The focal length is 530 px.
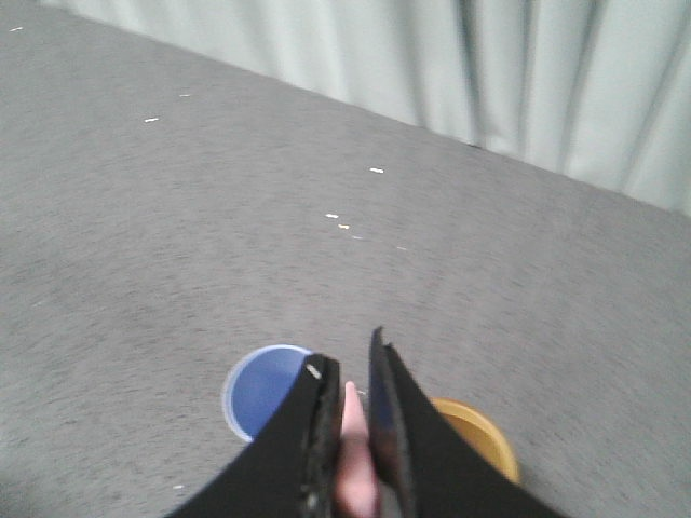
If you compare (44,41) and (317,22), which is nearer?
(317,22)

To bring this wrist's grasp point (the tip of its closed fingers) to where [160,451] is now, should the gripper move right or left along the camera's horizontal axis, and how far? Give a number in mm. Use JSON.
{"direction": "left", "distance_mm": 164}

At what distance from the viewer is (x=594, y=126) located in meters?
0.585

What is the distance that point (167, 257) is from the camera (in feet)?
2.031

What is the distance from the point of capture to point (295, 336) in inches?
21.29

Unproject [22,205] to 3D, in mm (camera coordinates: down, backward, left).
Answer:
(-53, -690, 411)

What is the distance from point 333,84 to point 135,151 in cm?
29.4

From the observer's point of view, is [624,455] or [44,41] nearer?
[624,455]

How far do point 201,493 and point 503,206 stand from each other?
2.004 ft

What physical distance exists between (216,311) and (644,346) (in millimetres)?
425

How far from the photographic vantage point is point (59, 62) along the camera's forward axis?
90.9cm

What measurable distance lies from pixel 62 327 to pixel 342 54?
478 millimetres

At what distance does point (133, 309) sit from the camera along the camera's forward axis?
0.575m

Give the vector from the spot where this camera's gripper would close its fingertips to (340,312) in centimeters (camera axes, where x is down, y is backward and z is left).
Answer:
(3.7, -43.9, 0.4)

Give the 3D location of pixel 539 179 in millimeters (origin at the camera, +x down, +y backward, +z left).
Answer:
(-82, -657, -243)

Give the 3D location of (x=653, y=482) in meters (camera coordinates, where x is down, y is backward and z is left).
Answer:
(0.191, -0.432, -0.252)

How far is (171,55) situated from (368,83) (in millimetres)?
377

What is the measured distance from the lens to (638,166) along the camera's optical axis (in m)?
0.589

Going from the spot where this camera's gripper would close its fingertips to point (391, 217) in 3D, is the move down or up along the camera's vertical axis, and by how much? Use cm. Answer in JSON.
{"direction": "up", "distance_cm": 6.7}

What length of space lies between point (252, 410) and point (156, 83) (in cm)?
62.3

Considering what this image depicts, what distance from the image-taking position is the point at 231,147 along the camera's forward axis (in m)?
0.738

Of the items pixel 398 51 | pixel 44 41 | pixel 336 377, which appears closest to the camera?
pixel 336 377

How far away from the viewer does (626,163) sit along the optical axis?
1.951 feet

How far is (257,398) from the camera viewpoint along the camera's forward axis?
1.392 ft

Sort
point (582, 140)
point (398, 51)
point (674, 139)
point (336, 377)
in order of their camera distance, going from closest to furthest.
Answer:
1. point (336, 377)
2. point (674, 139)
3. point (582, 140)
4. point (398, 51)

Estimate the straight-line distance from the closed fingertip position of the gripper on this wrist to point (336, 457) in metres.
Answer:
0.043

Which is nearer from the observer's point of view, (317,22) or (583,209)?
(583,209)
